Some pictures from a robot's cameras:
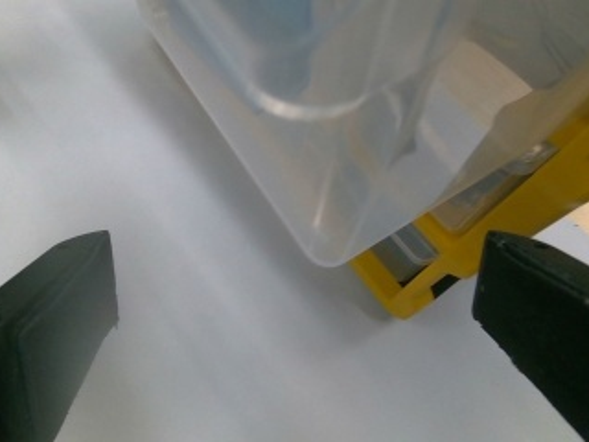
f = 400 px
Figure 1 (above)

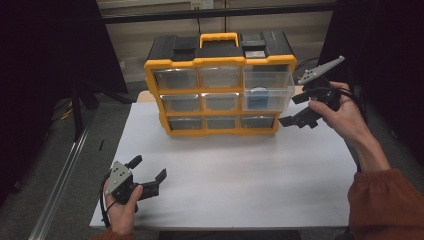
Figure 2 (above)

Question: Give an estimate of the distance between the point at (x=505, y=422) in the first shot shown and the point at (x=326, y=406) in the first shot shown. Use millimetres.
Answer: 124 mm

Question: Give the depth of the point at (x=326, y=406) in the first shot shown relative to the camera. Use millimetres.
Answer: 287 mm

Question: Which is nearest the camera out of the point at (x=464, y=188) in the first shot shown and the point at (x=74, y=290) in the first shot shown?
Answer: The point at (x=74, y=290) in the first shot shown

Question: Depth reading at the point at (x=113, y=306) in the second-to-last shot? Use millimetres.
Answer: 88 mm

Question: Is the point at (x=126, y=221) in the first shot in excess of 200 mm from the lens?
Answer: Yes

